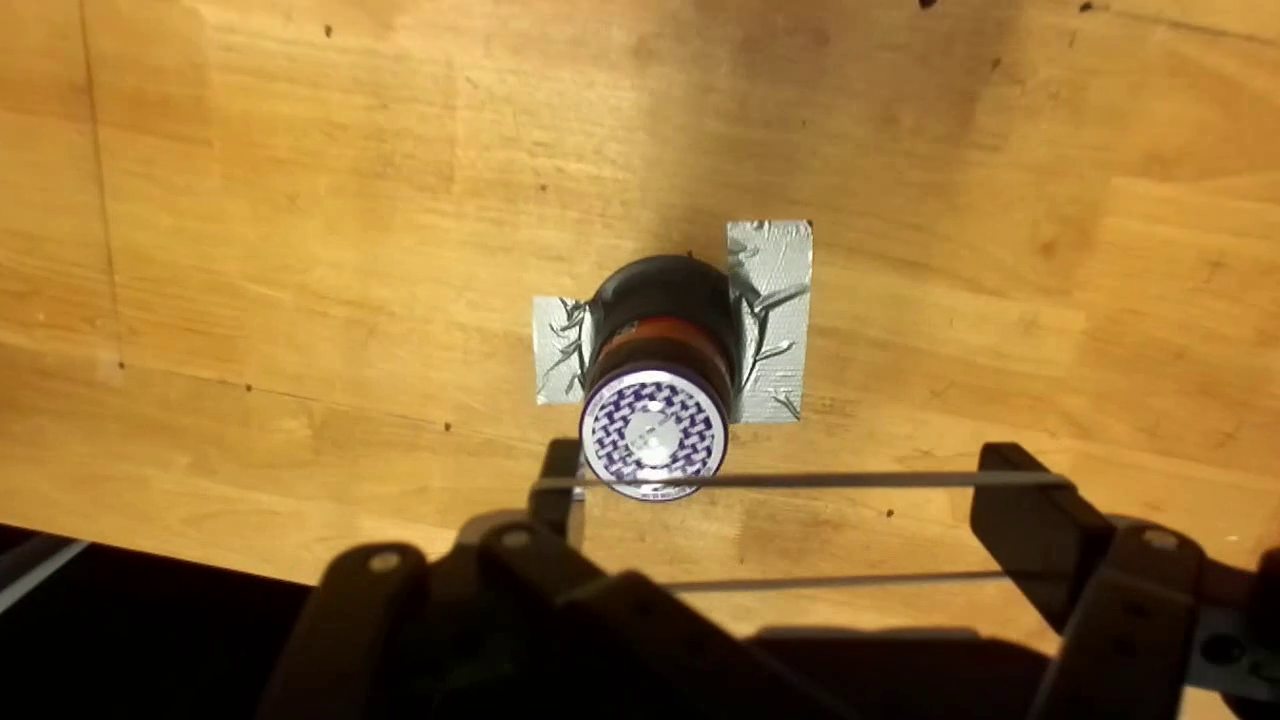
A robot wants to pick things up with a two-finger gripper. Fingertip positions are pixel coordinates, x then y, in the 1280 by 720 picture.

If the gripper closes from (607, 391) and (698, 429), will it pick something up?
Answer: No

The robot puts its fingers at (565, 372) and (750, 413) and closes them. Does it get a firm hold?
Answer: Yes

